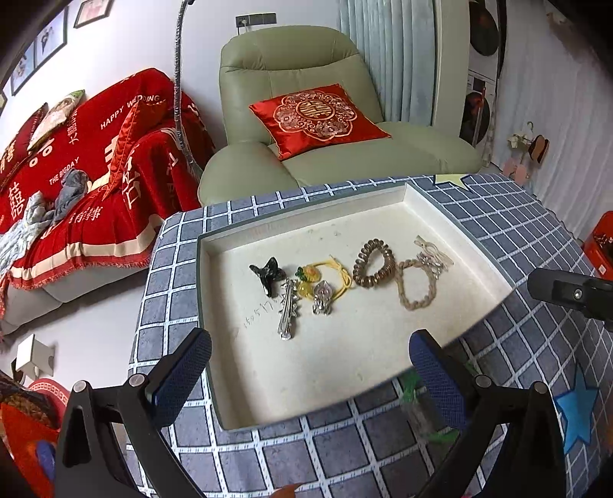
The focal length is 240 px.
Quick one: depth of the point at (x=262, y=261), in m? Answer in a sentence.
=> The range from the camera to the point at (x=262, y=261) is 0.263 meters.
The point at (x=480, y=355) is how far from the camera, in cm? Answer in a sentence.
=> The point at (x=480, y=355) sits 16.6 centimeters from the camera.
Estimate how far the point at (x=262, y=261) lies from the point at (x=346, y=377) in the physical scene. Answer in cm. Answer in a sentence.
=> Between the point at (x=346, y=377) and the point at (x=262, y=261), the distance is 15.4 centimeters.
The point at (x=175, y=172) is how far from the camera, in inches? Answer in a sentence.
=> The point at (x=175, y=172) sits 23.9 inches from the camera.
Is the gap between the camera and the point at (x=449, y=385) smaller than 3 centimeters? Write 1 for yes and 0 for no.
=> 0
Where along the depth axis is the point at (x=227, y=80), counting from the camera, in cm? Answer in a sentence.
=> The estimated depth of the point at (x=227, y=80) from the camera is 79.4 centimeters.
